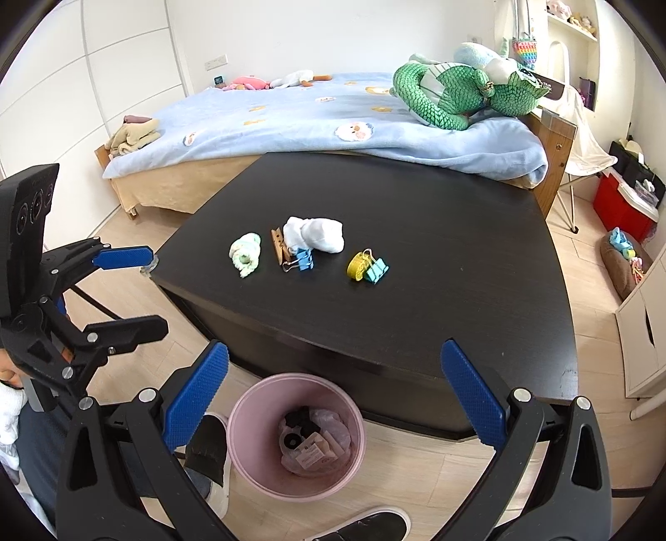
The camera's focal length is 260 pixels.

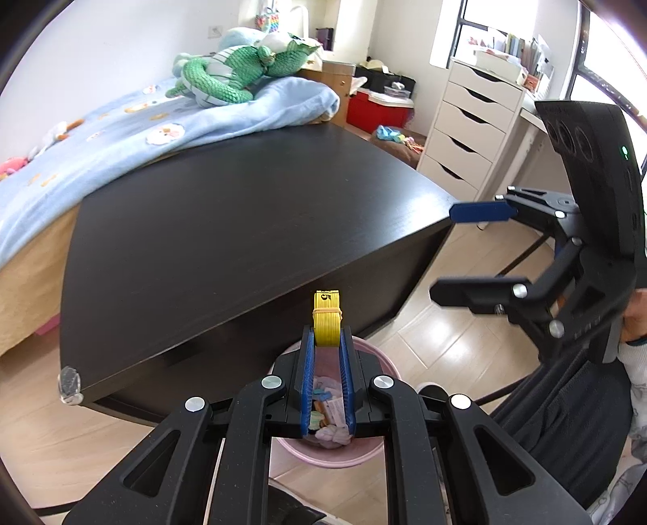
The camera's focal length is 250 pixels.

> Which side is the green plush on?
left
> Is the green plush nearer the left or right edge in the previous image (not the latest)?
right
